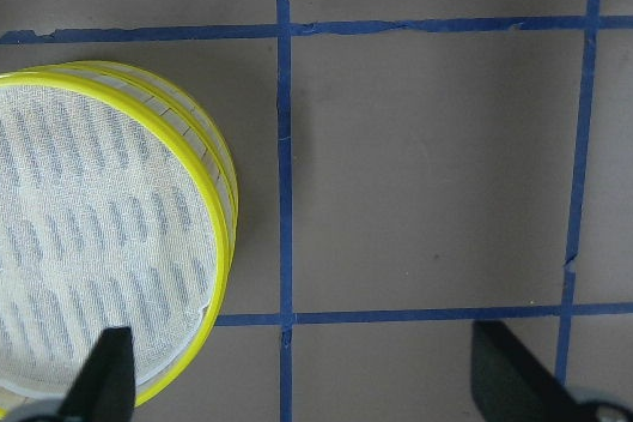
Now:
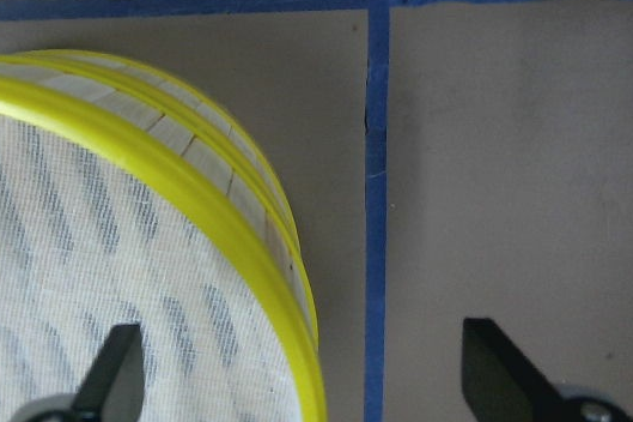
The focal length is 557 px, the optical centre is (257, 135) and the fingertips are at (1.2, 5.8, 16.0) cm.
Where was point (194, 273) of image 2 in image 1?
[167, 180]
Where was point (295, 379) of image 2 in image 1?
[216, 236]
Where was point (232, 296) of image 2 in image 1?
[187, 192]
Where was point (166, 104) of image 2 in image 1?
[155, 92]
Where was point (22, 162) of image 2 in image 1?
[80, 119]
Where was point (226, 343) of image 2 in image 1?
[184, 218]
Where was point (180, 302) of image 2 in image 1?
[160, 195]
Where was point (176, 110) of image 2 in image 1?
[160, 95]
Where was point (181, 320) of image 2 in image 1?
[161, 205]
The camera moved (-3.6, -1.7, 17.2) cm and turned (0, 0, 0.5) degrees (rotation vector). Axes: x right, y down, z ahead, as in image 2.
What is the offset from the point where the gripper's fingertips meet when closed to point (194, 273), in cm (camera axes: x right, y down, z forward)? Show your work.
Same point in image 1: (167, 180)
Lens distortion: small
Without the rotation = (167, 180) rotated by (0, 0, -0.5) degrees = (167, 181)
Shift in y = 181 − 273 = -92 px
Pixels from centre = 181 − 135 = 46 px
Depth = (focal length × move down − pixels from centre × move ahead) / shift = (557 × (-1.7) − 46 × 17.2) / (-92) = (-946.9 − 791.2) / (-92) = -1738.1 / (-92) = 18.9 cm
Right of the camera = (x − centre x) × depth / focal length = (194 − 257) × 18.9 / 557 = -2.1 cm
Down from the camera = (y − centre y) × depth / focal length = (273 − 135) × 18.9 / 557 = 4.7 cm
Offset = (right, down, depth) − fingertips = (-2.1, 4.7, 18.9) − (1.2, 5.8, 16.0) = (-3.3, -1.1, 2.9) cm
Between the fingers? no
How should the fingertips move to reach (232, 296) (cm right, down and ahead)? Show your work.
Same point in image 1: (187, 192)
Lens distortion: small
Without the rotation = (187, 192) rotated by (0, 0, -0.5) degrees = (188, 193)
Shift in y = 193 − 296 = -103 px
Pixels from centre = 193 − 135 = 58 px
Depth = (focal length × move down − pixels from centre × move ahead) / shift = (557 × (-1.7) − 58 × 17.2) / (-103) = (-946.9 − 997.6) / (-103) = -1944.5 / (-103) = 18.9 cm
Right of the camera = (x − centre x) × depth / focal length = (232 − 257) × 18.9 / 557 = -0.8 cm
Down from the camera = (y − centre y) × depth / focal length = (296 − 135) × 18.9 / 557 = 5.5 cm
Offset = (right, down, depth) − fingertips = (-0.8, 5.5, 18.9) − (1.2, 5.8, 16.0) = (-2.0, -0.3, 2.9) cm
Between the fingers? no
